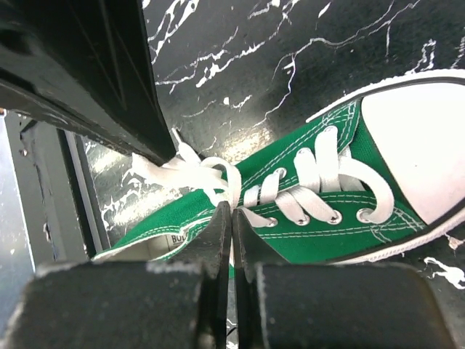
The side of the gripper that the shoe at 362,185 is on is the right.
